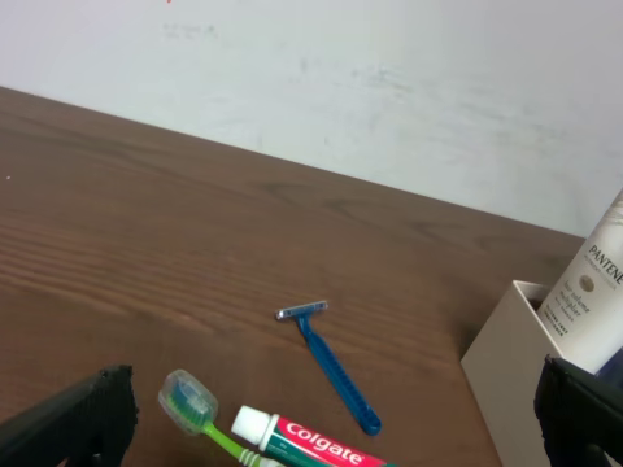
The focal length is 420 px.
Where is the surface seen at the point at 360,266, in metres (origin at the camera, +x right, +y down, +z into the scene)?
(0.051, 0.034, 0.438)

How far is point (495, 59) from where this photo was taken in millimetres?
522

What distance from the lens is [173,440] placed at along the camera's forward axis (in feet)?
0.806

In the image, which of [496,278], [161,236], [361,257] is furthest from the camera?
[496,278]

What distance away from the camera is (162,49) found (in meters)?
0.541

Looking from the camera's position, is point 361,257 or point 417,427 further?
point 361,257

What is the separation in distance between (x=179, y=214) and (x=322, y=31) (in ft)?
0.934

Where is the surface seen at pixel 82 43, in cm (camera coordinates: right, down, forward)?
(-29.1, -24.2, 54.3)

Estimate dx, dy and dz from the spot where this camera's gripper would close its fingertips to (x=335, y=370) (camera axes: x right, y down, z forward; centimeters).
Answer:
(1.5, 6.8, 21.7)

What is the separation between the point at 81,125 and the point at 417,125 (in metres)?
0.441

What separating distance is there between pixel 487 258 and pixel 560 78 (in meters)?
0.254

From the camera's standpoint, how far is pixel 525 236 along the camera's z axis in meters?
0.602

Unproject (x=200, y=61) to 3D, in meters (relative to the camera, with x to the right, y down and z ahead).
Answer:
(-0.142, -0.221, 0.546)

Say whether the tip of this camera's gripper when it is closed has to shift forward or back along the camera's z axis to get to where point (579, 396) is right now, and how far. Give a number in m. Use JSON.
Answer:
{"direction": "back", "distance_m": 0.019}

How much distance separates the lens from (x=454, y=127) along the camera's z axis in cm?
57.3

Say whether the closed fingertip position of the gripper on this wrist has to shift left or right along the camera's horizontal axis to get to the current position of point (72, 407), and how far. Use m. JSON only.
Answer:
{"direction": "left", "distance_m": 0.046}

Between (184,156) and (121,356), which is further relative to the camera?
(184,156)

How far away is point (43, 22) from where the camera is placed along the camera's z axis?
533mm

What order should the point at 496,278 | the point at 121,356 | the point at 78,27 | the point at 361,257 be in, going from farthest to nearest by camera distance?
the point at 78,27 > the point at 496,278 > the point at 361,257 > the point at 121,356

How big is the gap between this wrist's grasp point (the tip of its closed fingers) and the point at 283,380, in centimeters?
21.6

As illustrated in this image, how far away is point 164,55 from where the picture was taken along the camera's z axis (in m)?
0.545

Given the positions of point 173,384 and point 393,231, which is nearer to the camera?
point 173,384

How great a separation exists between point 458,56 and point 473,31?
0.103ft

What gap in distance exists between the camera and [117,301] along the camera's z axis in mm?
323

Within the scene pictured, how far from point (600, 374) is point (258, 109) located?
481 millimetres

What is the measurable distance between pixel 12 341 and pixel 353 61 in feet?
1.505

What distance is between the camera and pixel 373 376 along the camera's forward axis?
1.053 feet
